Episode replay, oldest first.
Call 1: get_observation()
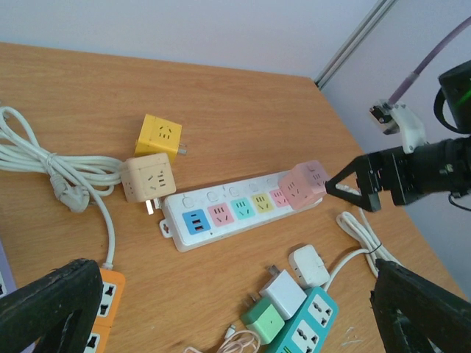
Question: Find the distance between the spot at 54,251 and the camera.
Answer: 33.7 centimetres.

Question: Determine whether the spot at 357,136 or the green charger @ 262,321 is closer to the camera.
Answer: The green charger @ 262,321.

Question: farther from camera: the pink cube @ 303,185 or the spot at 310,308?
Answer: The pink cube @ 303,185.

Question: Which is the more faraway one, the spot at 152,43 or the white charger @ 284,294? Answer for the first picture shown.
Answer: The spot at 152,43.

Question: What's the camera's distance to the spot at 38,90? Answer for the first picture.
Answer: 45.0 centimetres.

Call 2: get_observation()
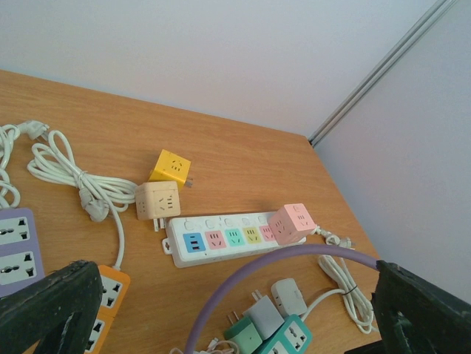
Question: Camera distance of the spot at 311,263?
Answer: 63.0 centimetres.

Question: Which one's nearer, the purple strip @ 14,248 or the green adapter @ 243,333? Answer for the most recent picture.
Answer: The purple strip.

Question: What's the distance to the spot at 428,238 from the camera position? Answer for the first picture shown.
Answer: 71.6 centimetres.

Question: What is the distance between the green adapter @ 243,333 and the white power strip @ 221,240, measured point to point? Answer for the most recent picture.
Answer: 14.9 centimetres.

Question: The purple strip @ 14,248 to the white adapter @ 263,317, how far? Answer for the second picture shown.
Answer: 35.5 centimetres.

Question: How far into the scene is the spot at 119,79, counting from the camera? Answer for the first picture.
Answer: 53.8 centimetres.

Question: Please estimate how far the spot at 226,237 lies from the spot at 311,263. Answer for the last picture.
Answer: 22.8 centimetres.

